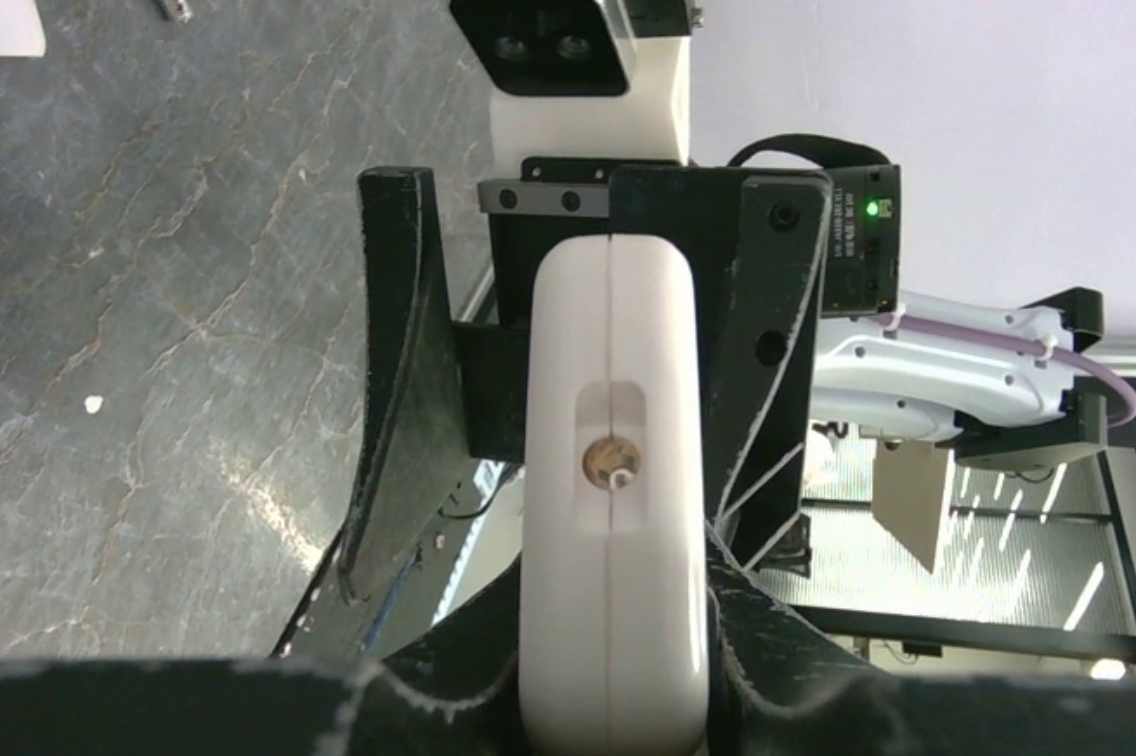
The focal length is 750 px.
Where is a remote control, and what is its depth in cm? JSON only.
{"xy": [609, 521], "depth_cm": 6.7}
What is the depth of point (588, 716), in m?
0.065
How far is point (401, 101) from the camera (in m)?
0.455
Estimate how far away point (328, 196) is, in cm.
39.4
